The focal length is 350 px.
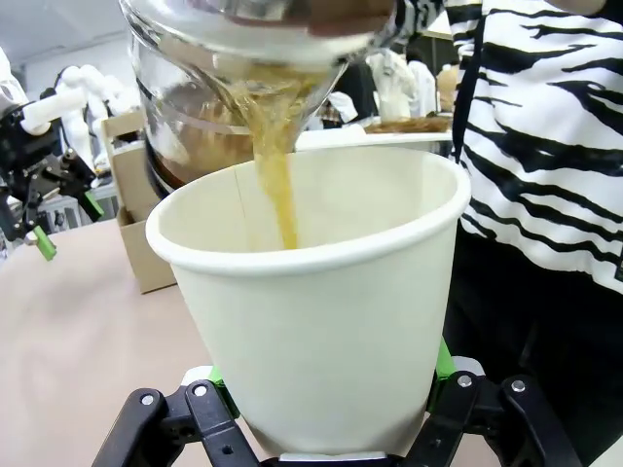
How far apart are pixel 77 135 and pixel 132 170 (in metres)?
1.69

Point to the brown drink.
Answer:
(277, 186)

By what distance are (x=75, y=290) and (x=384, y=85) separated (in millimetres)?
3123

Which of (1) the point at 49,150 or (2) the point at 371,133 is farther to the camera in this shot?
(2) the point at 371,133

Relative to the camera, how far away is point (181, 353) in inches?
12.12

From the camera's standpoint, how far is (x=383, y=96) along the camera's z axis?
3017 mm

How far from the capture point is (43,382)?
0.26 m

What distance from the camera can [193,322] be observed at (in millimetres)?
354

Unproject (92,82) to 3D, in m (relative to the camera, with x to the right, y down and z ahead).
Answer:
(-1.297, -0.942, 1.668)

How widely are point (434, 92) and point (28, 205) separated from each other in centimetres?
464.2

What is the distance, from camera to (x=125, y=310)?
0.38 m

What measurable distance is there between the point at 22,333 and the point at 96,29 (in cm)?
599.6

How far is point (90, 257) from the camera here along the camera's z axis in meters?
0.54

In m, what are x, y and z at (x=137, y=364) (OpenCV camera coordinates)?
(-0.164, 0.117, 0.293)

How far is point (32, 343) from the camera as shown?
1.028ft

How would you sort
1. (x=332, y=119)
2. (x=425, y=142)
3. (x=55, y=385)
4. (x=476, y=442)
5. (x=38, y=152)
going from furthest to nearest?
1. (x=332, y=119)
2. (x=425, y=142)
3. (x=38, y=152)
4. (x=55, y=385)
5. (x=476, y=442)

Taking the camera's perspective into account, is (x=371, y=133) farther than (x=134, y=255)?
Yes

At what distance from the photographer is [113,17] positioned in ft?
12.66

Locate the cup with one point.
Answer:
(321,322)
